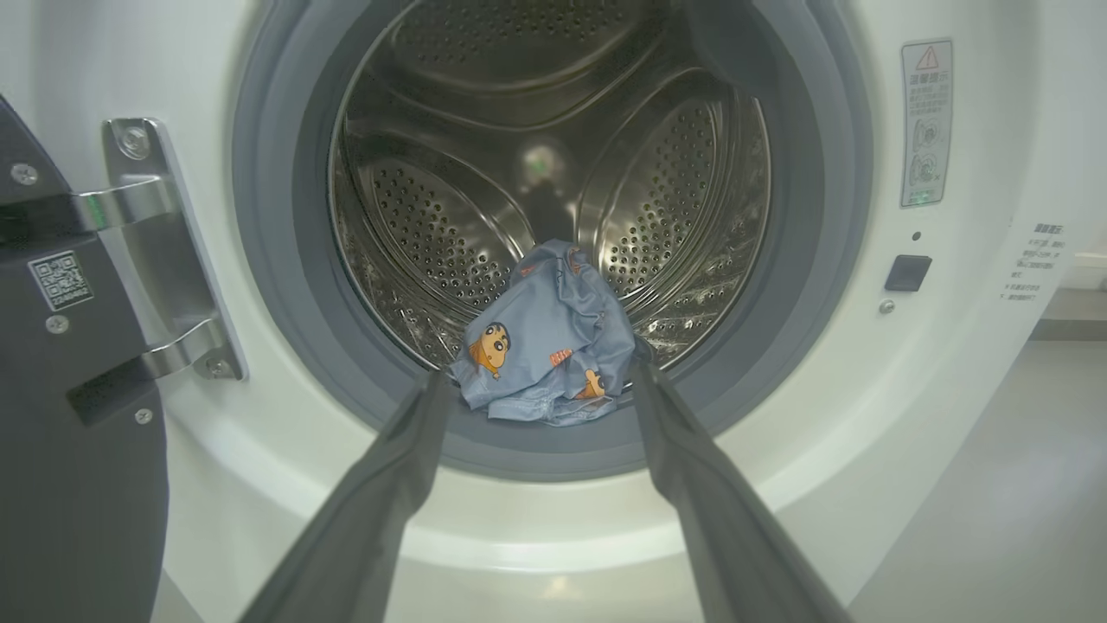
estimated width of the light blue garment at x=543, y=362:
0.133 m
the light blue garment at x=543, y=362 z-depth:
0.353 m
